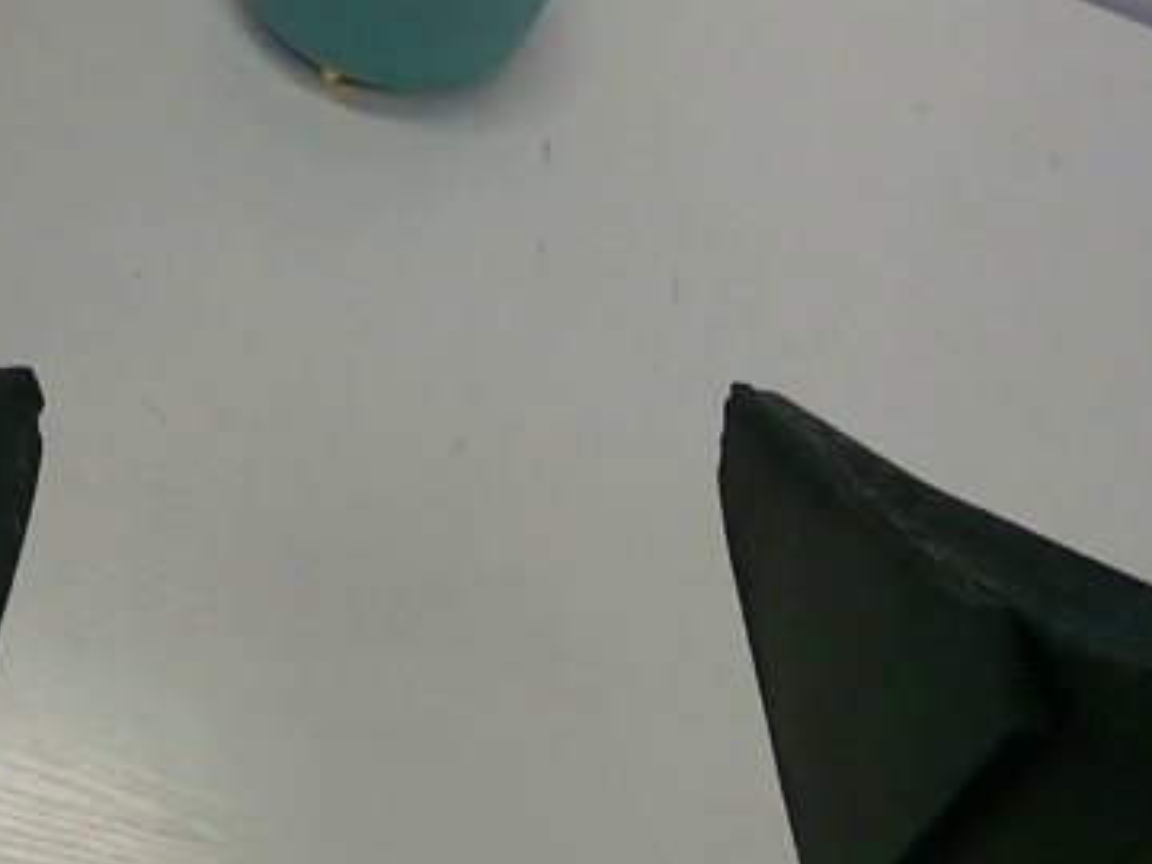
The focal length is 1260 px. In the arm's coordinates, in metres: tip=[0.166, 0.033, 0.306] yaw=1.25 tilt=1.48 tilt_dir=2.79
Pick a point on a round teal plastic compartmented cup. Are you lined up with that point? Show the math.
Round teal plastic compartmented cup: pixel (382, 20)
Going straight down, the gripper lands at: (145, 834)
Error right in the picture ≈ 0.051 m
Error up in the picture ≈ 0.296 m
Picture right, in the arm's axes = (cos(yaw), sin(yaw)) = (cos(1.25), sin(1.25)) = (0.315, 0.949)
Picture up, in the arm's axes = (-sin(yaw), cos(yaw)) = (-0.949, 0.315)
Move = error right · picture right + error up · picture up = 0.051 · (0.315, 0.949) + 0.296 · (-0.949, 0.315) = (-0.265, 0.142) m
New position = tip + move = (0.166, 0.033) + (-0.265, 0.142) = (-0.099, 0.175) m
Distance to move = √((-0.265)² + 0.142²) = 0.301 m
Lined up (within 0.02 m)? 0.301 ≥ 0.02, so no
